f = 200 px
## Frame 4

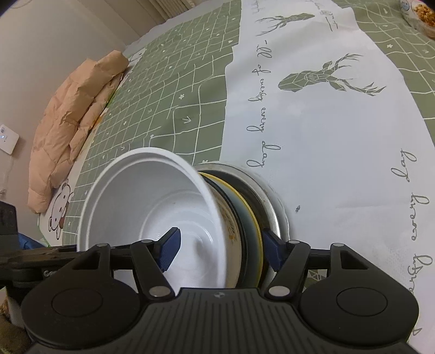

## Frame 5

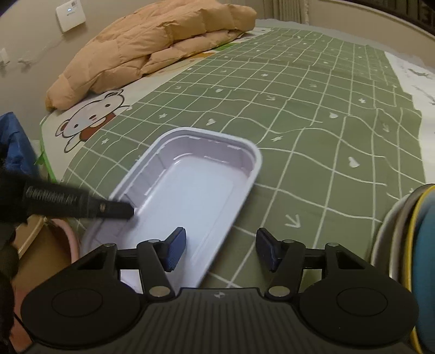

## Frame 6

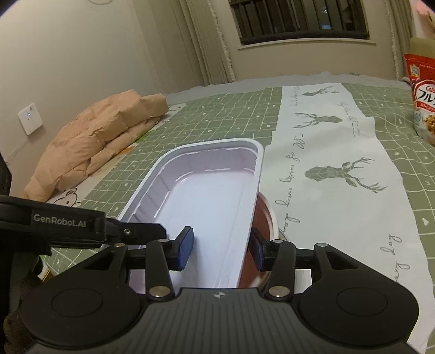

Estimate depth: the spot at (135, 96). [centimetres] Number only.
89.9
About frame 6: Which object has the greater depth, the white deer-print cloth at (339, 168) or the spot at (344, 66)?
spot at (344, 66)
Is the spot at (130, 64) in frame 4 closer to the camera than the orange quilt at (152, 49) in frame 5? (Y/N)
N
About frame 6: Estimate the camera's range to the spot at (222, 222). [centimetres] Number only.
15.9
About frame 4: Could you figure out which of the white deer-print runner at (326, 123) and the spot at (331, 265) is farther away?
white deer-print runner at (326, 123)
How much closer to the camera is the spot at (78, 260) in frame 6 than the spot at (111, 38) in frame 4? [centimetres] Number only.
84.6
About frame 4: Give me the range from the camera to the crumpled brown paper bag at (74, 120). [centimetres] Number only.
61.4
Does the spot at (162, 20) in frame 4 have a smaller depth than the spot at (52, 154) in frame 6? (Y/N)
N
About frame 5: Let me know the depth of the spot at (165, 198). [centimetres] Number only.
17.9
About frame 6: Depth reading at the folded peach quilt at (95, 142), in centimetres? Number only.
68.5
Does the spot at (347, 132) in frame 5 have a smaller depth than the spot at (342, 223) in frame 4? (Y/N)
N
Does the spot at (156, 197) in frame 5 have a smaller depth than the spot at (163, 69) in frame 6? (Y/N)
Y
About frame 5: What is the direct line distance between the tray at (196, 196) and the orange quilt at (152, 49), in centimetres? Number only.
51.7
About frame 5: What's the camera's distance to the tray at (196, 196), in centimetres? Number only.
17.5
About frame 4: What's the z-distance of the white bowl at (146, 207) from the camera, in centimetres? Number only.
16.4
